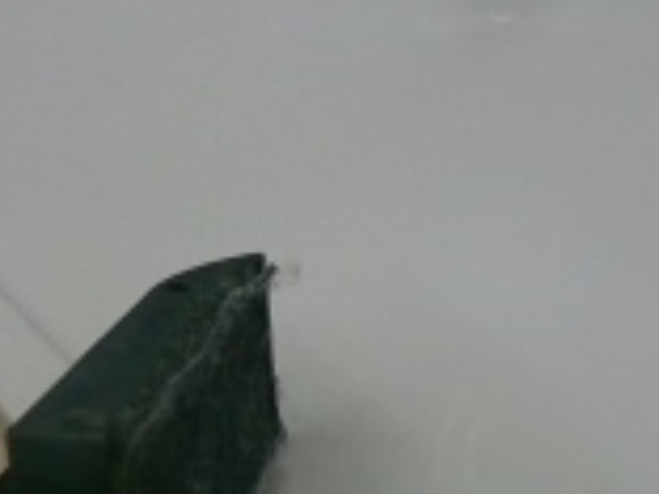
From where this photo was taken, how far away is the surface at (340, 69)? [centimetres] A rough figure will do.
19 centimetres.
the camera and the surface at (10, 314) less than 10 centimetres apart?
No.
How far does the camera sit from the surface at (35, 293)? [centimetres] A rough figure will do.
14 centimetres.
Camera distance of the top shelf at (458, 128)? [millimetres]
166 millimetres.
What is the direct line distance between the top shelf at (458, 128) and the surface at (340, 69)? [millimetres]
33 millimetres.
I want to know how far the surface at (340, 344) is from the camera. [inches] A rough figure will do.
5 inches.
